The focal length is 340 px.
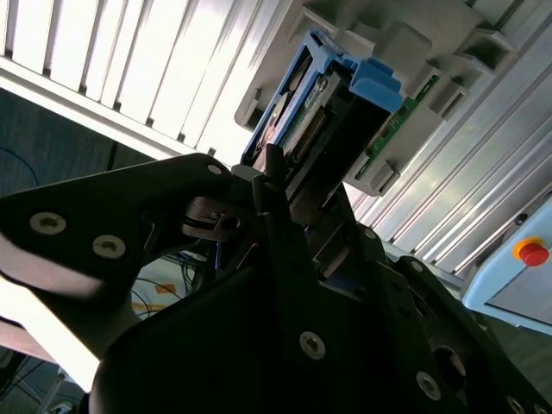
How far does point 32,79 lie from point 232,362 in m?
0.445

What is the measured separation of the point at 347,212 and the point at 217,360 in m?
0.084

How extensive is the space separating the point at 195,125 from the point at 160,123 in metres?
0.041

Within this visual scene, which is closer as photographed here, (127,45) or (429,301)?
(429,301)

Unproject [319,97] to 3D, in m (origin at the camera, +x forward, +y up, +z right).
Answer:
(0.141, 0.044, 0.018)

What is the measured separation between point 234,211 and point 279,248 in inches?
1.10

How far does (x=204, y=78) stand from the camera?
37.5 centimetres

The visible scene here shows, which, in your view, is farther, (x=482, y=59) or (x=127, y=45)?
(x=127, y=45)

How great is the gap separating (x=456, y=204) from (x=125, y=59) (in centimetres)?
44.1

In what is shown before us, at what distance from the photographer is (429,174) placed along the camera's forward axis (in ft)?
1.404

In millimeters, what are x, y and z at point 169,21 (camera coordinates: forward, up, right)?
(345, 188, -108)

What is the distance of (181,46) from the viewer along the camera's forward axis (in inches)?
14.09

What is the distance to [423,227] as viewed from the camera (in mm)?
471

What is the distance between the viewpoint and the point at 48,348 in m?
0.071

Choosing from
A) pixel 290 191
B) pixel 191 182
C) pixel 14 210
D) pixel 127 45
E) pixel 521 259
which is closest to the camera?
pixel 14 210

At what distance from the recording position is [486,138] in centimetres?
40.1

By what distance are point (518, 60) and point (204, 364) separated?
437 mm

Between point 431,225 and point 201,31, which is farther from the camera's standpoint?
point 431,225

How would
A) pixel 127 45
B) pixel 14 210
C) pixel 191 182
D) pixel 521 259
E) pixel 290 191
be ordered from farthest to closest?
pixel 521 259, pixel 127 45, pixel 290 191, pixel 191 182, pixel 14 210

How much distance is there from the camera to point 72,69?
1.225 feet

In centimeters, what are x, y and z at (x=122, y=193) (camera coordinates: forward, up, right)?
(8.6, 0.3, -3.8)

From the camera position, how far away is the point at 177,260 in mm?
1411

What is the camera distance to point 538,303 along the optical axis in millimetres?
499
